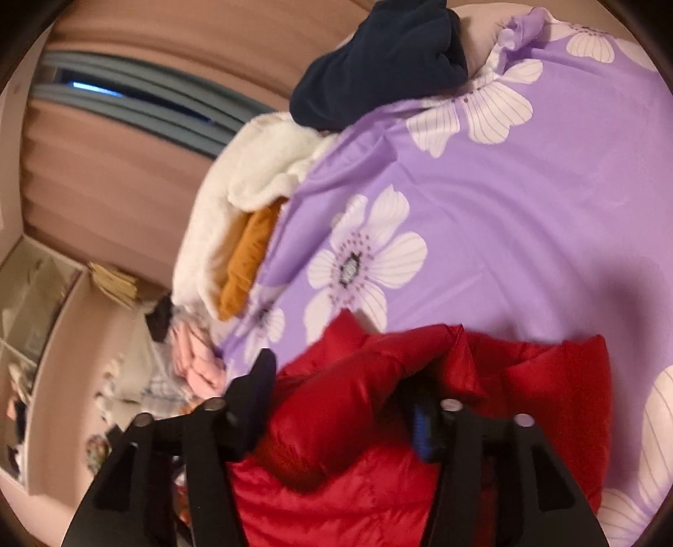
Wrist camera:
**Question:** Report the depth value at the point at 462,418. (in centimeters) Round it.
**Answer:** 7 cm

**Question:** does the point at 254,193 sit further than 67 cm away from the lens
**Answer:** no

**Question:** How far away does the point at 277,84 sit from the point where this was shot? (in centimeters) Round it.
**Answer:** 83 cm

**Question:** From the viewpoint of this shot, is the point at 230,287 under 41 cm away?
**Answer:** no

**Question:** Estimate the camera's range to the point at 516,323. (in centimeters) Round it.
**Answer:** 15 cm

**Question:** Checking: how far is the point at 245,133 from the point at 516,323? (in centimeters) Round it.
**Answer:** 62 cm

